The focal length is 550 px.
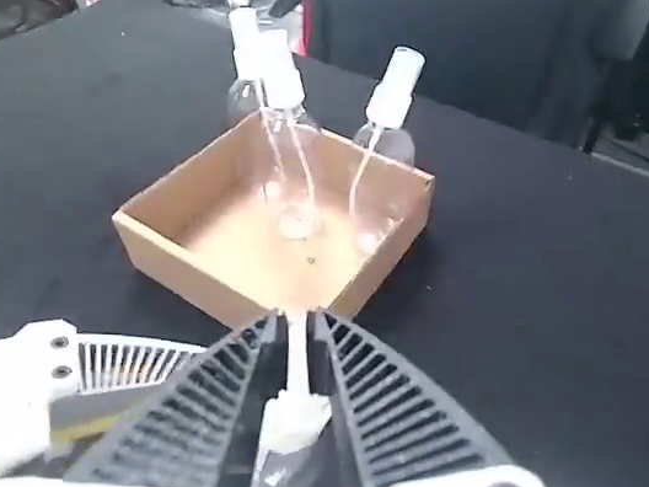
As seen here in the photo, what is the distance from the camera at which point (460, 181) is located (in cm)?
40.0

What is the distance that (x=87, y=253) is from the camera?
370mm

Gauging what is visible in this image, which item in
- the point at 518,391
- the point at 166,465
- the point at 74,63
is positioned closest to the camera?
the point at 166,465

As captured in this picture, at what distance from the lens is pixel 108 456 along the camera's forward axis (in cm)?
8.6

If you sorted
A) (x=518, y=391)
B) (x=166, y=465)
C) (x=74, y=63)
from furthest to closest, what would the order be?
(x=74, y=63) → (x=518, y=391) → (x=166, y=465)

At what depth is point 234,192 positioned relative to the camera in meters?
0.413

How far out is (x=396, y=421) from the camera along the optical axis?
0.095 m

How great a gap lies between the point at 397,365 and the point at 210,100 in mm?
405

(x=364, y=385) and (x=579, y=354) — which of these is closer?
(x=364, y=385)

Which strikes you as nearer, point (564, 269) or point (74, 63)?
point (564, 269)

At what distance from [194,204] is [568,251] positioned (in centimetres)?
25.4

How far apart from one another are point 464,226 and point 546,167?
0.089m

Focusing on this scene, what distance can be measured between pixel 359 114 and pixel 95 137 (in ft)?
0.698

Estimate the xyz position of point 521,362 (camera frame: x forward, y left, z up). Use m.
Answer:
(0.314, -0.113, -0.068)

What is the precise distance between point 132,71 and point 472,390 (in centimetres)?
39.0

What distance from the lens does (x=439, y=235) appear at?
37.0cm

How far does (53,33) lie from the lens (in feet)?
1.750

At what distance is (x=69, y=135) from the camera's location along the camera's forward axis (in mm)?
445

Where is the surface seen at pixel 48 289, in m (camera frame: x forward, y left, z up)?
(0.354, 0.171, -0.029)

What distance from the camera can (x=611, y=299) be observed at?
336 mm

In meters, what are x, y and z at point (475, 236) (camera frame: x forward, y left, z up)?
(0.369, -0.101, 0.005)

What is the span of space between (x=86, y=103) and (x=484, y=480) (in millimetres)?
473

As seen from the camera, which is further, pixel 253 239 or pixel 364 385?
pixel 253 239
